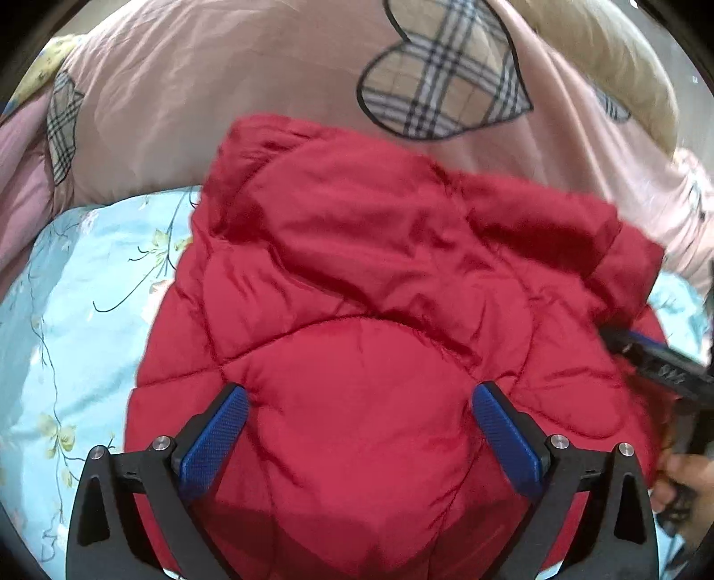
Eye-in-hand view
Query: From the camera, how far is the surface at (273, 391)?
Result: Approx. 11.6 cm.
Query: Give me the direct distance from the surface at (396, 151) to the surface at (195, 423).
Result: Approx. 18.3 cm.
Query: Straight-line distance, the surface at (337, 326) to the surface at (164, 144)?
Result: Approx. 35.4 cm.
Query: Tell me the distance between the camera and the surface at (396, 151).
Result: Approx. 16.4 cm.
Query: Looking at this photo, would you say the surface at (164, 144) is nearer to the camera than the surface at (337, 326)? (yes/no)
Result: No.
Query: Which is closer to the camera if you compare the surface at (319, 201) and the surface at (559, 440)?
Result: The surface at (559, 440).
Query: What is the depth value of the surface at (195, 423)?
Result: Approx. 7.6 cm.
